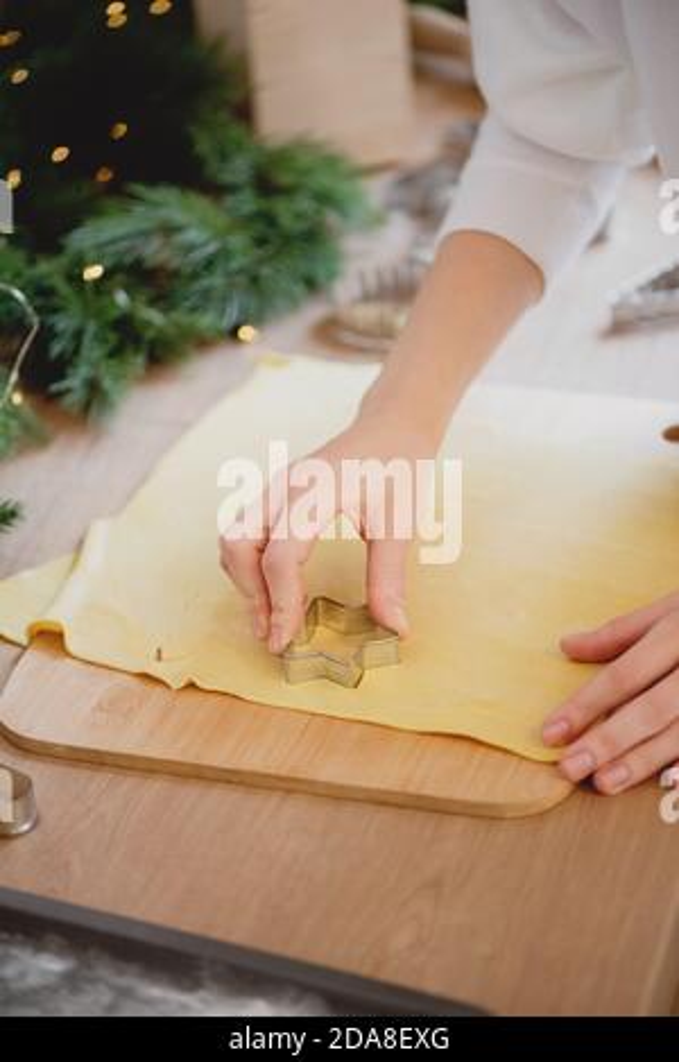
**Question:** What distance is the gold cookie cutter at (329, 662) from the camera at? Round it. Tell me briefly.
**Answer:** It's about 117 centimeters away.

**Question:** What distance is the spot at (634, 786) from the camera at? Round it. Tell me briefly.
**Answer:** It's about 110 centimeters away.

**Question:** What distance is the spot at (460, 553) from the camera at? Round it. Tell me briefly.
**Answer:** It's about 126 centimeters away.

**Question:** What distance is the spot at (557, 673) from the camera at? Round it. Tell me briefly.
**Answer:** It's about 116 centimeters away.

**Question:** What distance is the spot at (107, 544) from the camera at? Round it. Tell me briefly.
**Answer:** It's about 130 centimeters away.

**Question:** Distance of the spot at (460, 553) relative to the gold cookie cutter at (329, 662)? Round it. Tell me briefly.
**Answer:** ~13 centimeters

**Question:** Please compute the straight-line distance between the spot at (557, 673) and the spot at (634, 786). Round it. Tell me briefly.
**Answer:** Straight line: 9 centimeters.

